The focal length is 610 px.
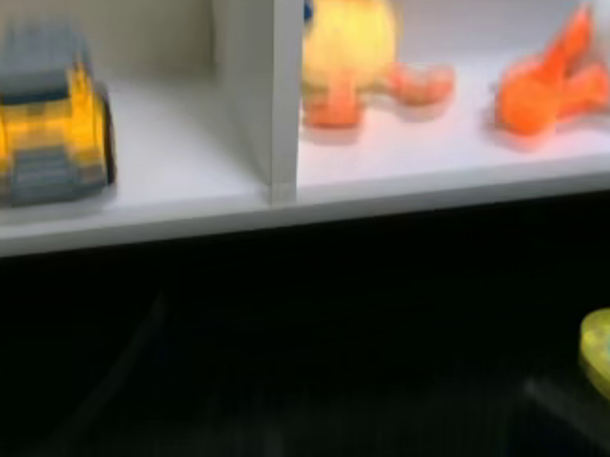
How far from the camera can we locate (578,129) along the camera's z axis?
0.35m

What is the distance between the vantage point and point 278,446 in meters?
0.29

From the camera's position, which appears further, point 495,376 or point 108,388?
point 495,376

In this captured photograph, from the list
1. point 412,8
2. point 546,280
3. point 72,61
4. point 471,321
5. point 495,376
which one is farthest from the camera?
point 412,8

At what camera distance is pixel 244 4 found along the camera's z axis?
1.013 feet

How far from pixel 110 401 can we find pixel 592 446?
25.5cm

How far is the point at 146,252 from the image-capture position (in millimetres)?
400

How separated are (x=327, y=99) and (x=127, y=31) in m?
0.17

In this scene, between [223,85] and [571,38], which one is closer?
[571,38]

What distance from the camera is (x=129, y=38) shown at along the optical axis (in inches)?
16.76

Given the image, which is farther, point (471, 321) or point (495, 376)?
point (471, 321)

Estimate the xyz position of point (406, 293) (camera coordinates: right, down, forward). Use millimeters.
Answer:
(58, 39, 385)

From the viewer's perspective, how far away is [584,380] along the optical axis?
1.110 feet

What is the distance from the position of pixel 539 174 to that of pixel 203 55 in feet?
0.80

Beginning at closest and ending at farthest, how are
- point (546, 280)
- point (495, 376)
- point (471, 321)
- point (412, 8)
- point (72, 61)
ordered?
point (72, 61) < point (495, 376) < point (471, 321) < point (546, 280) < point (412, 8)

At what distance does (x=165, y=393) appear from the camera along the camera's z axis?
0.999 ft

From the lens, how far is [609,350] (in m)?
0.35

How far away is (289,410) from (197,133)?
158 millimetres

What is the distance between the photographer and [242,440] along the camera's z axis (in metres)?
0.29

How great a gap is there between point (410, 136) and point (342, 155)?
42 mm

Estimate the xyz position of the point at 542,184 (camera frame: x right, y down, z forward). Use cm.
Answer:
(11.3, -2.2, 32.7)

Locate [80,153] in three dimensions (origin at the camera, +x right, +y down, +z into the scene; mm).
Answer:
(-98, -33, 256)

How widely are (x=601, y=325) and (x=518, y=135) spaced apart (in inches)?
4.58
